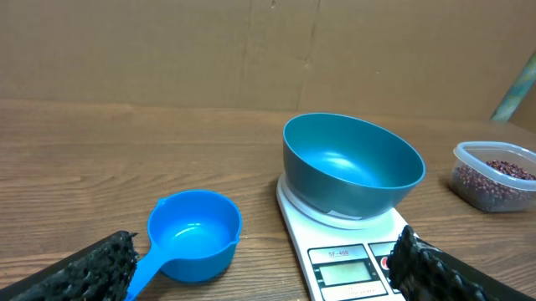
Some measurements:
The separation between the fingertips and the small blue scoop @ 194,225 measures 22.8 cm.
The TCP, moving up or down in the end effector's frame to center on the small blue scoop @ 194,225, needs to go 13.5 cm down.
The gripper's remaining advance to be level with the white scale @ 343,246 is 14.7 cm.
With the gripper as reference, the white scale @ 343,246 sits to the right.
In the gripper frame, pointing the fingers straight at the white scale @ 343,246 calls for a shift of 8.1 cm right and 14.9 cm down.
